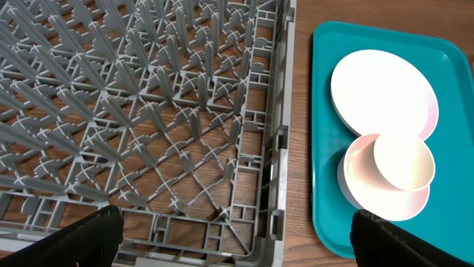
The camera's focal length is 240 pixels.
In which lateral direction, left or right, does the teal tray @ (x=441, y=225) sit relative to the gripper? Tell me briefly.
Right, judging by the image.
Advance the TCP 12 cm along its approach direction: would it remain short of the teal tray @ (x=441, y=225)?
Yes.
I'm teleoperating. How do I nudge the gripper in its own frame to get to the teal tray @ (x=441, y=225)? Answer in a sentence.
You'd move 30.3 cm to the right, 20.5 cm down and 18.8 cm forward.
